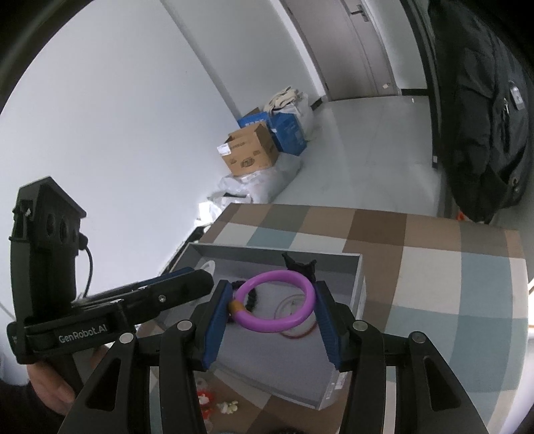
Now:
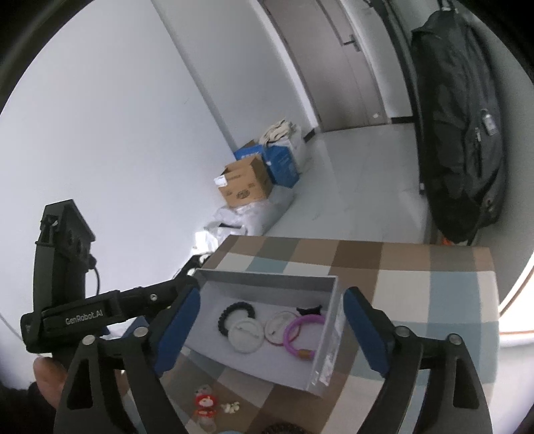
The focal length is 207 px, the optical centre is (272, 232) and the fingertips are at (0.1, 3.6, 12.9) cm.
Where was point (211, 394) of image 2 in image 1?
[207, 391]
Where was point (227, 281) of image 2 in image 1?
[226, 257]
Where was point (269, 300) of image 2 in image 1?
[277, 281]
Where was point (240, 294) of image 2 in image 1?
[242, 273]
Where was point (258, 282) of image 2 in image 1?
[263, 259]
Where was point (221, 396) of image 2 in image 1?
[218, 392]
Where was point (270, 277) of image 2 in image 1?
[278, 253]
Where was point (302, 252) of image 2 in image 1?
[313, 222]
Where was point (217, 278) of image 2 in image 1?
[215, 254]
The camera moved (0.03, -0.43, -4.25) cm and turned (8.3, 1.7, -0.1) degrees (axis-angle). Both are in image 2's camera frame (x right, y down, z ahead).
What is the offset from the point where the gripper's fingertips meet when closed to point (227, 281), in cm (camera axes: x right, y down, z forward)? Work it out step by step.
Match in image 1: (226, 257)
Lens distortion: small
Corrected for the turn = (226, 257) rotated by (-8.3, -1.7, 0.1) degrees = (218, 288)
Parallax in x = 218 − 227 = -9 px, too small to triangulate
Depth ≈ 24.6 cm
Right of the camera ≈ -5.7 cm
Down from the camera ≈ 6.1 cm
From the fingertips = (right, down, depth) − fingertips = (-5.7, 6.1, 24.6) − (0.1, 3.6, 12.9) = (-5.8, 2.5, 11.7) cm
Between the fingers? no
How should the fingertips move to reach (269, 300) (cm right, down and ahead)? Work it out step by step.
Match in image 1: (277, 281)
Lens distortion: too large to triangulate
Depth ≈ 23.5 cm
Right of the camera ≈ -0.4 cm
Down from the camera ≈ 8.1 cm
From the fingertips = (right, down, depth) − fingertips = (-0.4, 8.1, 23.5) − (0.1, 3.6, 12.9) = (-0.5, 4.5, 10.6) cm
Between the fingers? no
